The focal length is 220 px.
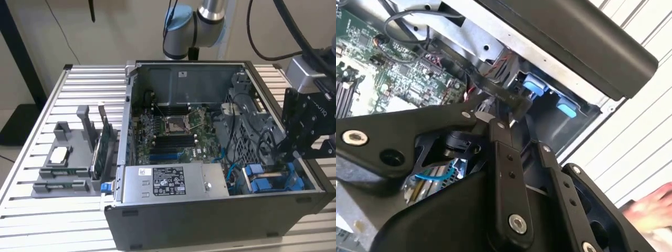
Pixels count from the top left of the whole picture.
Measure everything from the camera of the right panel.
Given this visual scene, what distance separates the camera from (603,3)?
270 mm

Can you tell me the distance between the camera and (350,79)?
31.2cm

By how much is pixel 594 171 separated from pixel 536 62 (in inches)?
12.36

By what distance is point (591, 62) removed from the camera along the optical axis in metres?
0.143

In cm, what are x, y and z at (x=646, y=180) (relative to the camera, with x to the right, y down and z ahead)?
(26.4, 10.2, 40.9)

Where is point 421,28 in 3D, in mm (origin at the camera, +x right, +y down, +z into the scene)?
(-109, -128, 288)

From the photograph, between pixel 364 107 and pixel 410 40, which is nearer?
pixel 410 40

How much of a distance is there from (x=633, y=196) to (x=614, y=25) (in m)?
0.398

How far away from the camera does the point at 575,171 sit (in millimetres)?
117

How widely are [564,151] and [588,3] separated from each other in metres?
0.109

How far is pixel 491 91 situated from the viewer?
0.438 feet

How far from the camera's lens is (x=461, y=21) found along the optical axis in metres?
0.199

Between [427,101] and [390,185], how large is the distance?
276 mm

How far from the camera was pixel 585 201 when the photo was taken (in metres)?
0.106

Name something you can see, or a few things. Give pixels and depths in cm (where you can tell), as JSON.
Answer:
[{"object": "black wire connector", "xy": [515, 103]}, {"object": "case", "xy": [577, 36], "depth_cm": 13.6}]

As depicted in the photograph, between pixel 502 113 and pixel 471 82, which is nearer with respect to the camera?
pixel 502 113

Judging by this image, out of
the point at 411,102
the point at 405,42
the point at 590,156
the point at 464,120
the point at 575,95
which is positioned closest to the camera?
the point at 464,120

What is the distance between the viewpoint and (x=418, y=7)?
19.5 cm
